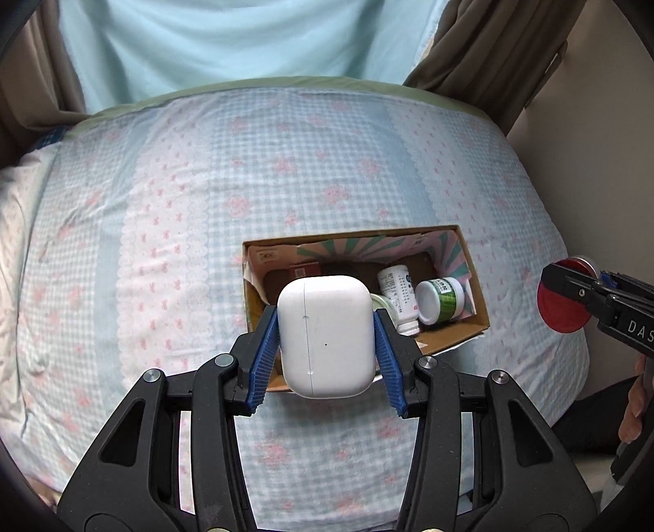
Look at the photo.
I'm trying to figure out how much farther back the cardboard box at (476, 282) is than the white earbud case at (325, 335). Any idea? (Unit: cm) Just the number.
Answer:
22.2
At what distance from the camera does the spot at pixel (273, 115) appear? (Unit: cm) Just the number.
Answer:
49.8
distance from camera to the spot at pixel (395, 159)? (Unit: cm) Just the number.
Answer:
50.9
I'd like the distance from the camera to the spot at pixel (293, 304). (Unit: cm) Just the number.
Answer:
10.7
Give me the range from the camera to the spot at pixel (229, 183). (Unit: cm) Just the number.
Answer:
42.0
